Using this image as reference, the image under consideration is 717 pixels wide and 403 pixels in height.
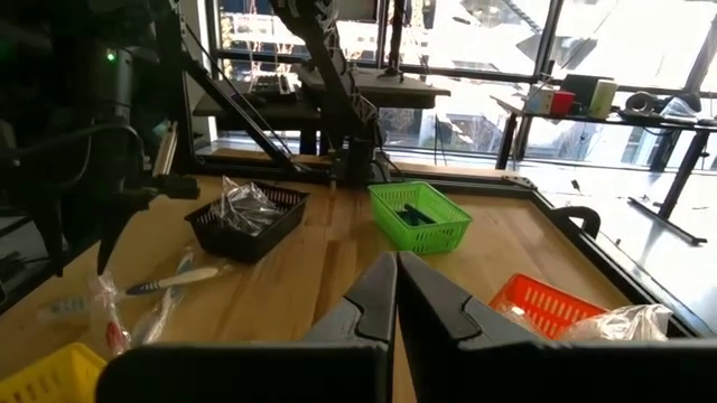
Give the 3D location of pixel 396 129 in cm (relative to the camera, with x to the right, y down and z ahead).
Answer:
(29.5, -69.2, 351.5)

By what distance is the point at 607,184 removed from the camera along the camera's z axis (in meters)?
3.384

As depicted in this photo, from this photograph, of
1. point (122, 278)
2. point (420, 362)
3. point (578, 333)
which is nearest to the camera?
point (420, 362)

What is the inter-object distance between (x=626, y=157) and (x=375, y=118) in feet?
12.240

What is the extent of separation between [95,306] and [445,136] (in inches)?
133.93

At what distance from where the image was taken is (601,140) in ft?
11.178

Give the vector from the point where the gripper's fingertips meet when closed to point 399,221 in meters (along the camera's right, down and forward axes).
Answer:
(0.037, 0.011, 0.406)

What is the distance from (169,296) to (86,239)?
0.644 feet

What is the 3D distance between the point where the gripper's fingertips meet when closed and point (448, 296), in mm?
36

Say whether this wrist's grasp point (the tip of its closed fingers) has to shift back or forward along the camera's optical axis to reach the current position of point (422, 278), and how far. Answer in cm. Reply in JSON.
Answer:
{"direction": "back", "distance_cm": 2.6}

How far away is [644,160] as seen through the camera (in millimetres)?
3457

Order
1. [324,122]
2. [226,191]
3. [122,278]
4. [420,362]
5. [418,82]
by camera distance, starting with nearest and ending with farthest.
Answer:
[420,362] → [122,278] → [226,191] → [324,122] → [418,82]

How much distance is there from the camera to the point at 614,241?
244.5 cm

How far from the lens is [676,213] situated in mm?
2890

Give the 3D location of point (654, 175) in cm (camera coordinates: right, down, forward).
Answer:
(286.9, -25.2, 355.2)

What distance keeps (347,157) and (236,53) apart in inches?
119.71

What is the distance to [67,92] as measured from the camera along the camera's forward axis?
0.288 metres

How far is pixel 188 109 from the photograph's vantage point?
68.5 cm

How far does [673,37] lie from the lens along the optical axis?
3191mm

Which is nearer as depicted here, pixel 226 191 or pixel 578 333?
pixel 578 333

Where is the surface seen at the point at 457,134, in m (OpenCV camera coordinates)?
(0.892, -0.638, 3.508)

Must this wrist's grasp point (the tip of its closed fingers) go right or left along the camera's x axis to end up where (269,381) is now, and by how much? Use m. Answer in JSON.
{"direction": "left", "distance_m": 0.020}

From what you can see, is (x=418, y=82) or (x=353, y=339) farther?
(x=418, y=82)

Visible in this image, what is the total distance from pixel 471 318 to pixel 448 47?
3.603 metres

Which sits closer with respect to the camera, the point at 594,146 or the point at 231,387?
the point at 231,387

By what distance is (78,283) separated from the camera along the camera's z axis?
16.14 inches

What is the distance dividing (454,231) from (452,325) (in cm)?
47.3
